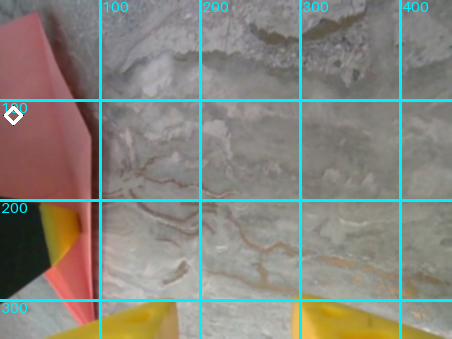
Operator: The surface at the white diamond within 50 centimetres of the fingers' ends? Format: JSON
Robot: {"value": true}
